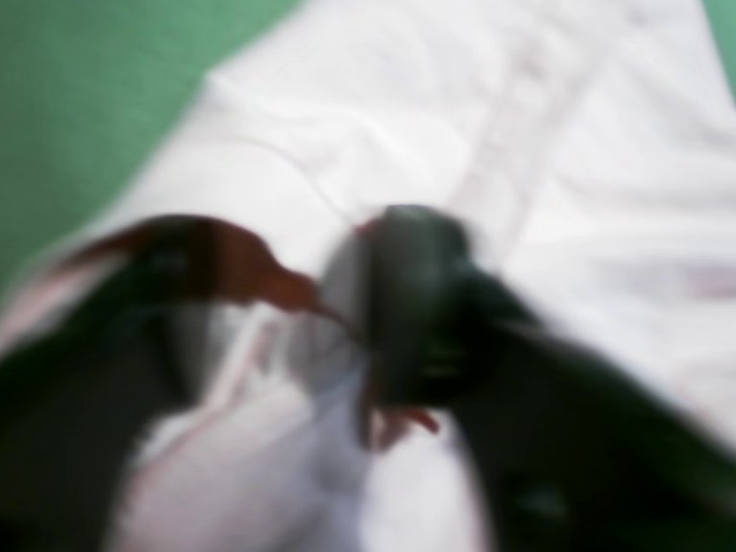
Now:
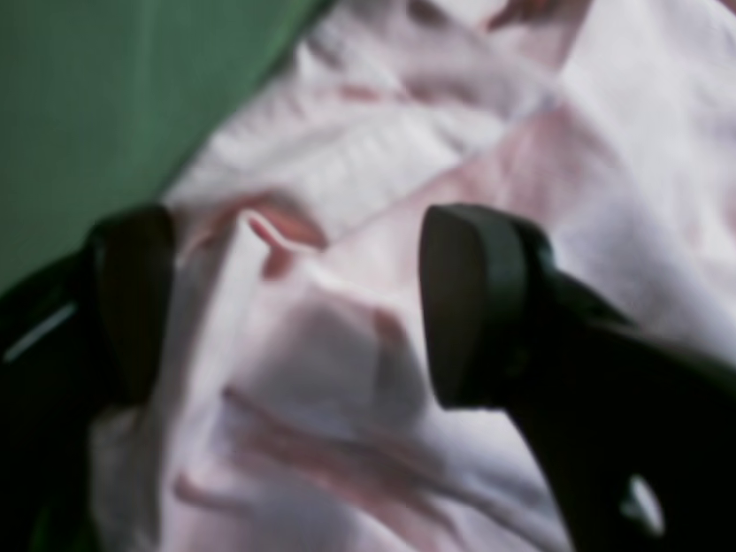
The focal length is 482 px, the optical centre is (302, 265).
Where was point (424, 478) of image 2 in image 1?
out of view
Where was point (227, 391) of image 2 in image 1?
out of view
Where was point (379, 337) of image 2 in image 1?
out of view
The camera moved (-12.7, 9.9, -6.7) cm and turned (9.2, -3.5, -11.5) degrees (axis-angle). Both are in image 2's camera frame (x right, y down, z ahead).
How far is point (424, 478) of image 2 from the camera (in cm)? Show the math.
Same point in image 1: out of view, so can't triangulate
Depth ≈ 13.2 cm
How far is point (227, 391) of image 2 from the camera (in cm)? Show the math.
Same point in image 1: out of view, so can't triangulate
Depth ≈ 12.1 cm
